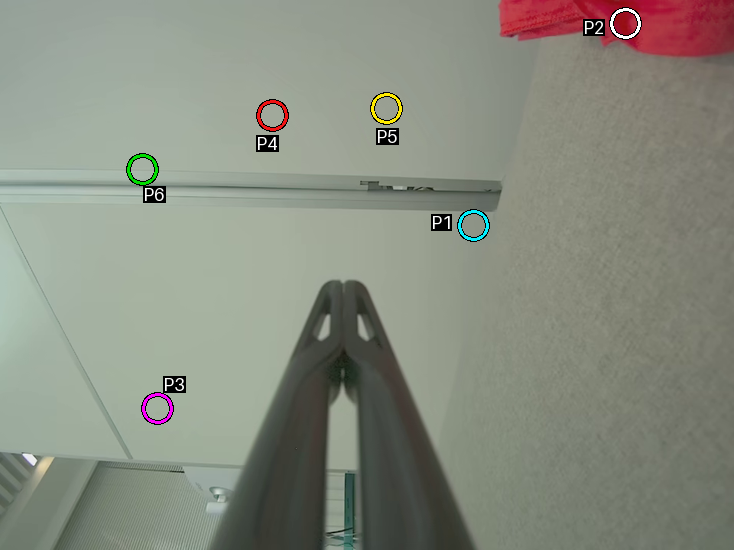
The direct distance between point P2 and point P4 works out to 59.0 cm.
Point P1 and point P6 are 66.4 cm apart.
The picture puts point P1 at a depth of 77.6 cm.
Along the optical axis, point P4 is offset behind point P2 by 49.4 cm.
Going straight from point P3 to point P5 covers 110.6 cm.
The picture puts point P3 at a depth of 114.2 cm.
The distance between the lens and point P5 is 64.1 cm.
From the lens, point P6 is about 70.1 cm away.
